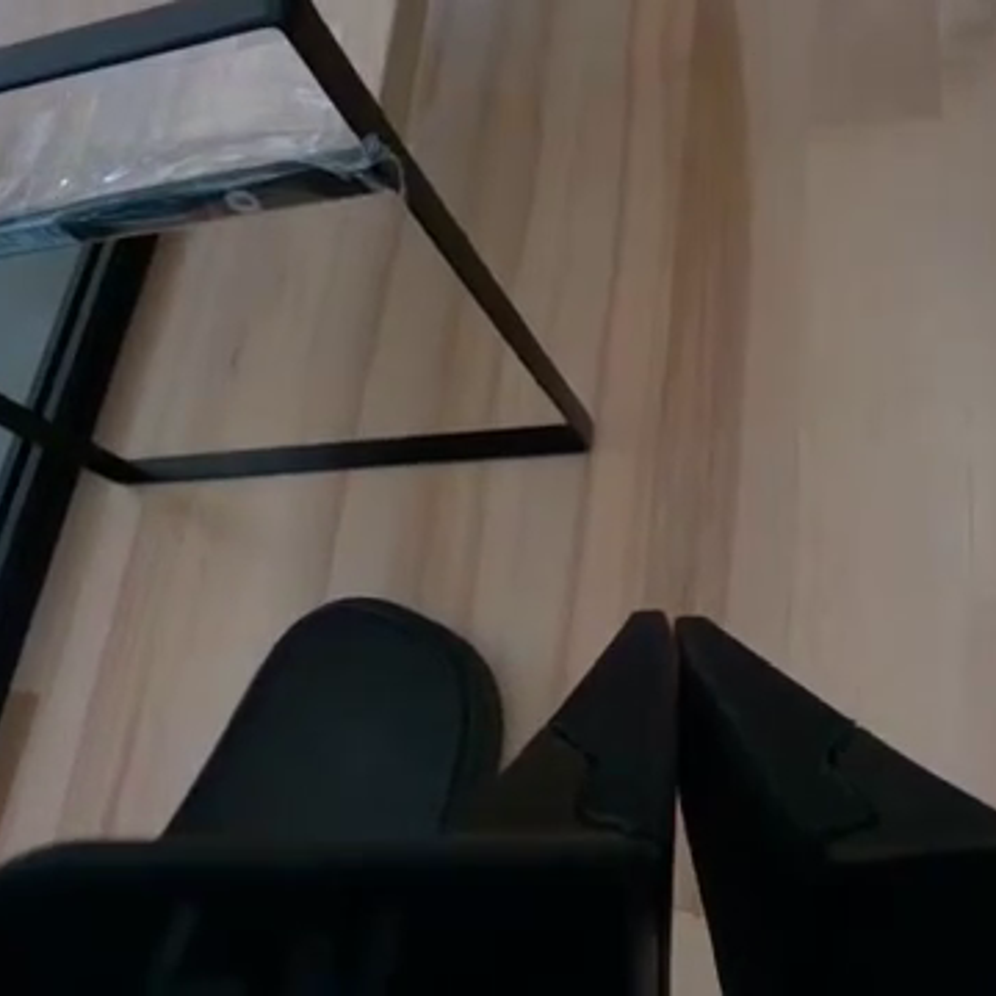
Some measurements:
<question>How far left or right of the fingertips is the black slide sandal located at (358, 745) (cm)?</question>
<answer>7.9 left</answer>
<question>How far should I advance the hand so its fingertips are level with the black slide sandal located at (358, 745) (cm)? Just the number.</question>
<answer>12.5</answer>
